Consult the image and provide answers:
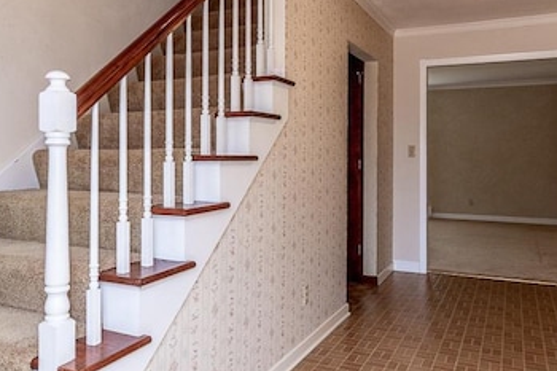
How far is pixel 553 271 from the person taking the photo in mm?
5419

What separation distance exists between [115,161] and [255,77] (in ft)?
2.76

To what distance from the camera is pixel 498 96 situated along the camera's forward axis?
30.9ft

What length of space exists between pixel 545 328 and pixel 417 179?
2038 mm

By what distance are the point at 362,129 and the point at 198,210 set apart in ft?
10.2

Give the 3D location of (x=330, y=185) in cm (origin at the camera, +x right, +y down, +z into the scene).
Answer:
(36, 0, 358)

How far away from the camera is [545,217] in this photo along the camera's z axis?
9293mm

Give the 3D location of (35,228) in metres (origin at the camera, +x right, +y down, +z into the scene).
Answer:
(-1.11, 0.20, 2.29)

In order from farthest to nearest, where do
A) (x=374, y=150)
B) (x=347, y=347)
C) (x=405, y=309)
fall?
(x=374, y=150) → (x=405, y=309) → (x=347, y=347)

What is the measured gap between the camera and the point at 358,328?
3611 millimetres

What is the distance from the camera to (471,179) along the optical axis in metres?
9.84

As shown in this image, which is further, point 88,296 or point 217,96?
point 217,96

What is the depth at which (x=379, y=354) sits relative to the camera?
10.3 feet

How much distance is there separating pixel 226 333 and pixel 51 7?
198 centimetres

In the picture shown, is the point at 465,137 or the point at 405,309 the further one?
the point at 465,137

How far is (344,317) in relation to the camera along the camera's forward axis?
12.5 feet

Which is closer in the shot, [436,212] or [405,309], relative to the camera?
[405,309]

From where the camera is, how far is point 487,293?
4540mm

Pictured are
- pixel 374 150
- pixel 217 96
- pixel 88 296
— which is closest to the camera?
pixel 88 296

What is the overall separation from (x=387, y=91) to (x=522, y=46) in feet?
4.30

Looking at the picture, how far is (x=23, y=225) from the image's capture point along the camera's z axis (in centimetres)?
231

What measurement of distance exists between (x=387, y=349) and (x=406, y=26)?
3.32m

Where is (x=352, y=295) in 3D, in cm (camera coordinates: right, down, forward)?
(65, 97, 449)
